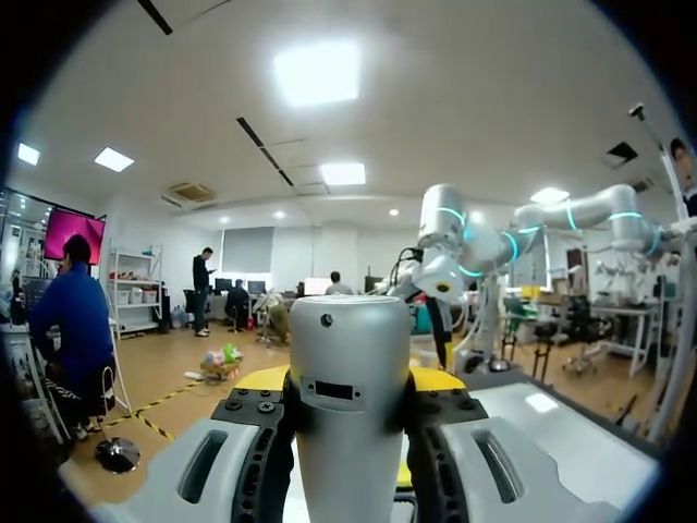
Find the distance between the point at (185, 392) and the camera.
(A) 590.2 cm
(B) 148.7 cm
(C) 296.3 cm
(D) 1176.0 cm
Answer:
(B) 148.7 cm
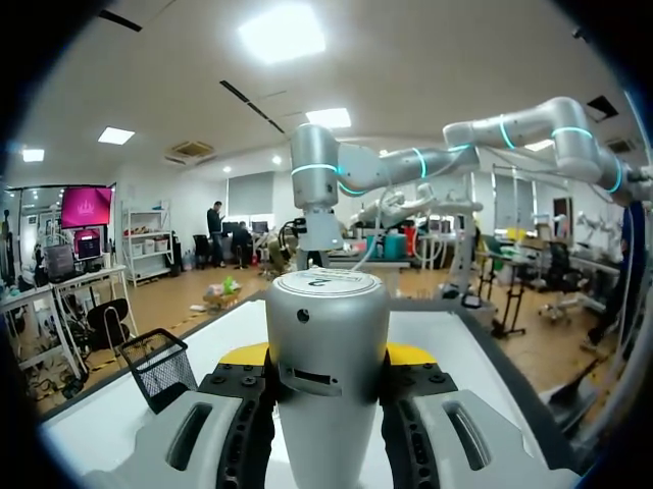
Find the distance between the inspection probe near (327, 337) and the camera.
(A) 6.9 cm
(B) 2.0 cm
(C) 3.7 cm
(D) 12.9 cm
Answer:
(A) 6.9 cm
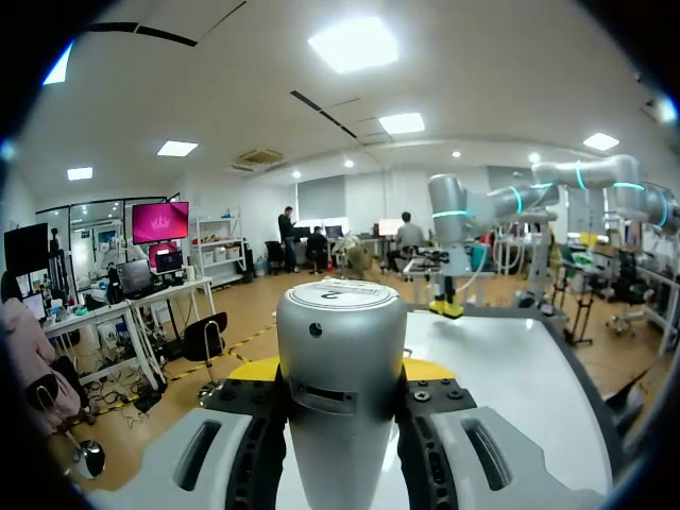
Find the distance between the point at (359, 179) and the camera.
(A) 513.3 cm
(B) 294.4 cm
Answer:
(A) 513.3 cm
